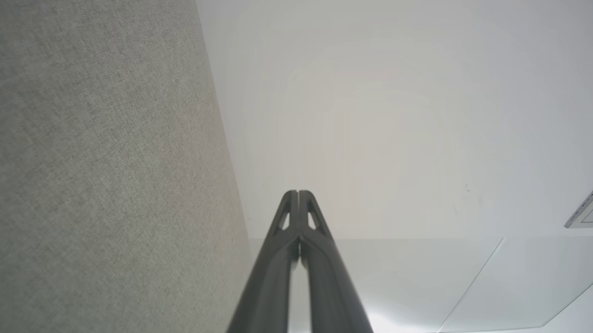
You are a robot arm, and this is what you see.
1. Quick one: the point at x=200, y=156 nearer the lens than the point at x=231, y=276? Return a boolean.
true
2. how far the point at x=200, y=156 from the point at x=60, y=0
About 7.5in, straight-line.
3. Find the distance between the point at x=173, y=28 and the camera.
9.8in.
4. Say the depth of the point at x=189, y=251.
10.5in.
5. What's the depth to the point at x=124, y=145?
I'd estimate 7.1in.
6. Estimate the distance that separates the point at x=149, y=294 and the point at x=124, y=145.
Just about 4.9in.
